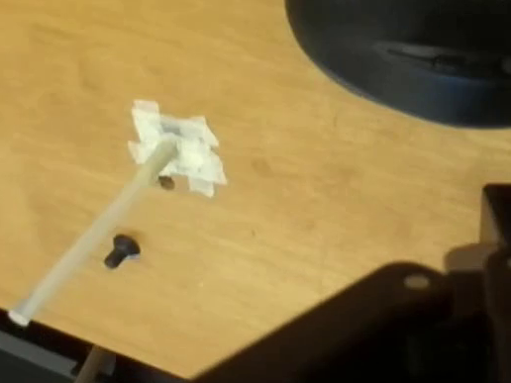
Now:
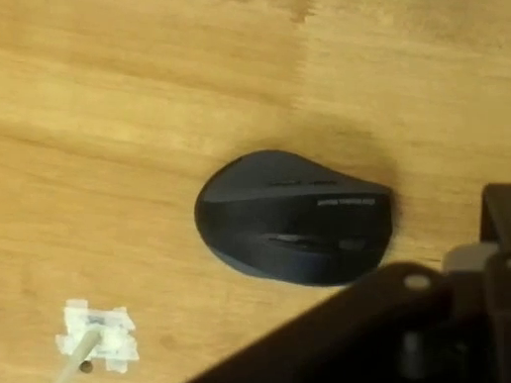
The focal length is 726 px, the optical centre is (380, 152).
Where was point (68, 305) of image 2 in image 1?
[137, 106]
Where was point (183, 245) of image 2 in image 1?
[273, 41]
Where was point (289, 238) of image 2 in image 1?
[421, 51]
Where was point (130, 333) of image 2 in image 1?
[213, 149]
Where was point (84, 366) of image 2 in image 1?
[164, 182]
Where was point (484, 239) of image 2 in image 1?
on the gripper
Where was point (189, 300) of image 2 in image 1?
[285, 117]
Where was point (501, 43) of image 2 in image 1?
out of view
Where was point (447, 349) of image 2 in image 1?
on the gripper
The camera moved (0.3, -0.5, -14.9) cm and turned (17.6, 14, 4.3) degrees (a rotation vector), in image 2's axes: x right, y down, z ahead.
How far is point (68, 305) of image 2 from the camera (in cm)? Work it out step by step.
In image 1: (137, 106)
Lens distortion: small
With the camera's turn undone = (137, 106) rotated by (-17.6, -14, -4.3) degrees = (-91, 372)
Disparity in x = -91 - 68 = -159 px
Pixels from centre = -91 - 380 = -471 px
Depth = (focal length * move right - pixels from centre * move ahead) / disparity = (726 * 0.3 - (-471) * (-14.9)) / (-159) = (217.8 - 7017.9) / (-159) = -6800.1 / (-159) = 42.8 cm
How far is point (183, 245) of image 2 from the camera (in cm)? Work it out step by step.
In image 1: (273, 41)
Lens distortion: small
With the camera's turn undone = (273, 41) rotated by (-17.6, -14, -4.3) degrees = (79, 283)
Disparity in x = 79 - 183 = -104 px
Pixels from centre = 79 - 380 = -301 px
Depth = (focal length * move right - pixels from centre * move ahead) / disparity = (726 * 0.3 - (-301) * (-14.9)) / (-104) = (217.8 - 4484.9) / (-104) = -4267.1 / (-104) = 41.0 cm
